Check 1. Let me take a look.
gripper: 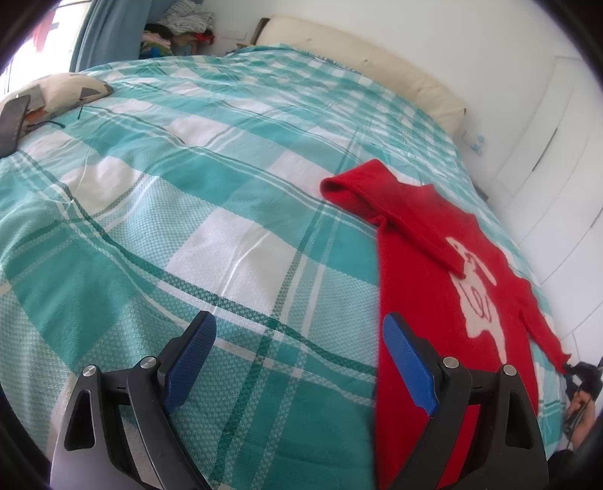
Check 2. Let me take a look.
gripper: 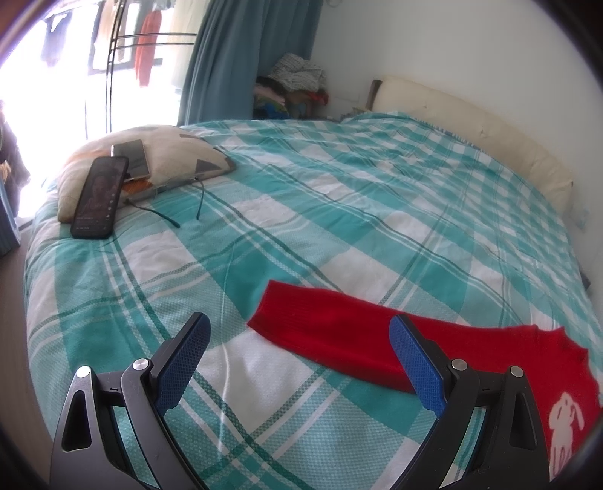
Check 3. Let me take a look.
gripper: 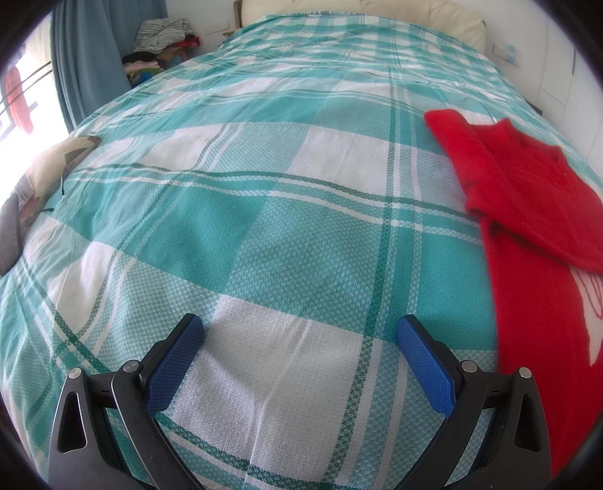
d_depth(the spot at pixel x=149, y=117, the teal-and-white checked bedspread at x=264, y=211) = 16 centimeters
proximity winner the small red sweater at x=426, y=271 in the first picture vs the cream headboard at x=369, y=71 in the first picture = the small red sweater
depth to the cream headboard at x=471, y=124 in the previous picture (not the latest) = 104 centimeters
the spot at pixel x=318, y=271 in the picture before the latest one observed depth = 26 centimeters
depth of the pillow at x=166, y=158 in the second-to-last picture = 38 centimeters
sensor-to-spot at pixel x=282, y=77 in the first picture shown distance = 96 centimeters
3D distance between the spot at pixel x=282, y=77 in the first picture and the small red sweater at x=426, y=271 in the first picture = 119 centimeters
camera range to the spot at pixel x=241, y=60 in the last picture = 52 centimeters
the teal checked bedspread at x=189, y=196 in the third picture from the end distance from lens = 19 centimeters
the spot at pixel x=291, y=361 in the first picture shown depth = 12 centimeters
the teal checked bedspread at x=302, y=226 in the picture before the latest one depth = 33 centimeters
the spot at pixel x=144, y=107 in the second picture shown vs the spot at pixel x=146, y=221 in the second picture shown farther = the spot at pixel x=144, y=107 in the second picture shown
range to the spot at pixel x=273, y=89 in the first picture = 66 centimeters
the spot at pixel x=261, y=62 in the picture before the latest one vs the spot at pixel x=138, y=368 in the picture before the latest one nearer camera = the spot at pixel x=138, y=368 in the picture before the latest one
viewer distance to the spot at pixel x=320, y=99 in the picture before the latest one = 181 centimeters
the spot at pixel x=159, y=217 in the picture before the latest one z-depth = 30 centimeters
